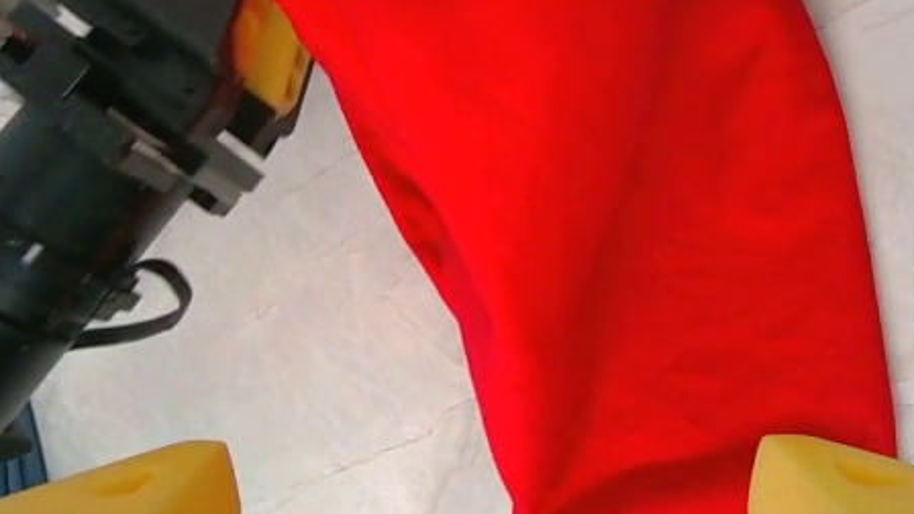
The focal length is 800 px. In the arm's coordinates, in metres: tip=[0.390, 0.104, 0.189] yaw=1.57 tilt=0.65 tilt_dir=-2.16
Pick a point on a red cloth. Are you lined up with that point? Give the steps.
Red cloth: at (676, 166)
Going straight down, the gripper lands at: (796, 236)
Offset right in the picture ≈ -0.033 m
Offset up in the picture ≈ 0.020 m
Picture right, in the arm's axes = (cos(yaw), sin(yaw)) = (cos(1.57), sin(1.57)) = (0.001, 1.000)
Picture up, in the arm's axes = (-sin(yaw), cos(yaw)) = (-1.000, 0.001)
Move = offset right × picture right + offset up × picture up = -0.033 × (0.001, 1.000) + 0.020 × (-1.000, 0.001) = (-0.020, -0.033) m
New position = tip + move = (0.390, 0.104) + (-0.020, -0.033) = (0.370, 0.071) m
Length of the move = √((-0.020)² + (-0.033)²) = 0.039 m
Lined up (within 0.02 m)? 0.039 ≥ 0.02, so no
